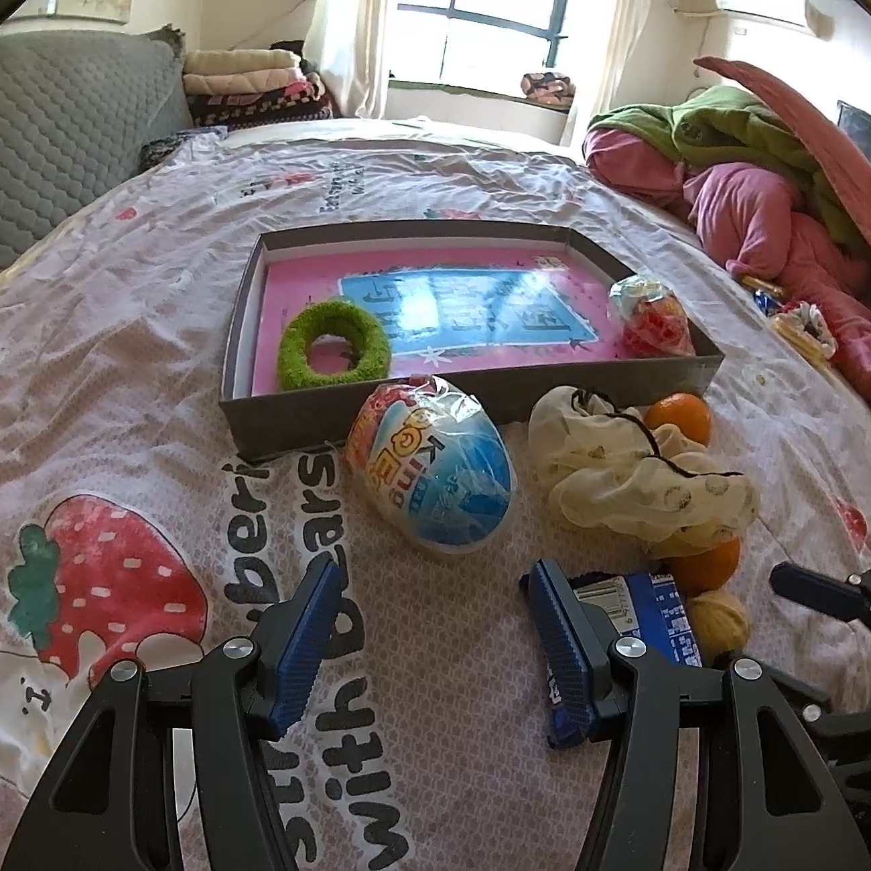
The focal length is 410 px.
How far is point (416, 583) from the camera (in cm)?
14.8
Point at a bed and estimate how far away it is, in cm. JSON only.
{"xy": [131, 374], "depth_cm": 20.6}
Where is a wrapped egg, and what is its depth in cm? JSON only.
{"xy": [433, 461], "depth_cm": 12.6}
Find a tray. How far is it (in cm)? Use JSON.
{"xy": [518, 393], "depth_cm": 19.8}
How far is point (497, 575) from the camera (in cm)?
15.4
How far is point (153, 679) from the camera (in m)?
0.063
